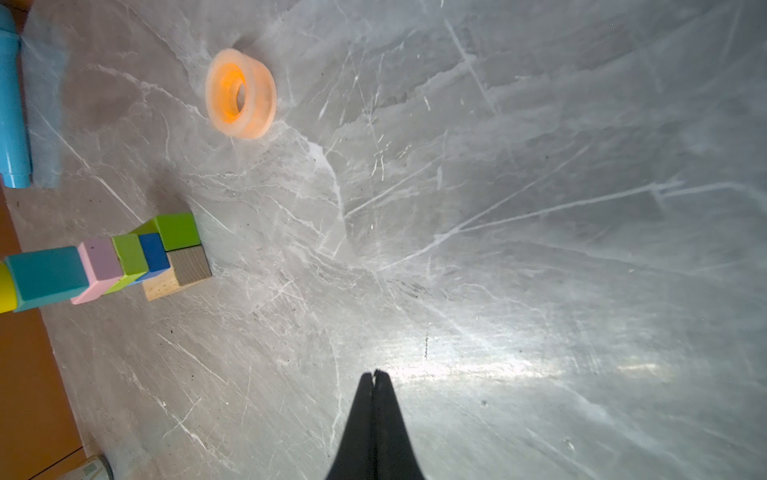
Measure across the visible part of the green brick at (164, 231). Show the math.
Actual span ~ 3.0 cm
Opposite edges: (161, 215), (168, 251)
Span in pixels = sqrt((168 - 161)**2 + (251 - 215)**2) = 37 px
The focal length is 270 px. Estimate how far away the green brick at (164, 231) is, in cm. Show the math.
Distance from the camera = focal length * actual span / span in pixels = 270 * 3.0 / 37 = 21.9 cm
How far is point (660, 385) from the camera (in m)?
0.116
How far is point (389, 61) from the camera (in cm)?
14.9
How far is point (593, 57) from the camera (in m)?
0.111
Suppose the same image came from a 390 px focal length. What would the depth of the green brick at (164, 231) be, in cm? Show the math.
Distance from the camera = focal length * actual span / span in pixels = 390 * 3.0 / 37 = 31.6 cm
